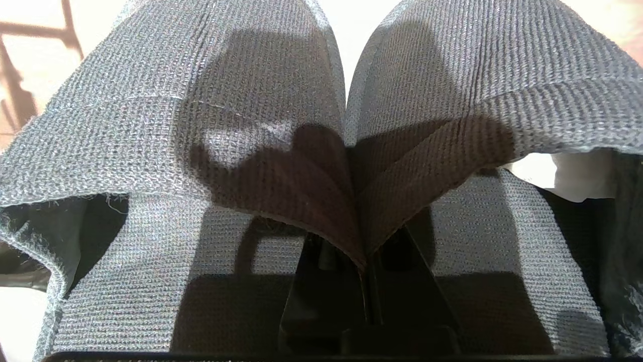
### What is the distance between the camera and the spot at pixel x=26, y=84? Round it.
43 cm

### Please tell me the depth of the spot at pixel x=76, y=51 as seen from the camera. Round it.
42 cm

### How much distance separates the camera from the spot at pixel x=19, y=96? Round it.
44 cm

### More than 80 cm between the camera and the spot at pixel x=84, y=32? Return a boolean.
false

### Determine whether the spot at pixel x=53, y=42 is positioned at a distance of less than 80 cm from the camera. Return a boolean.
true

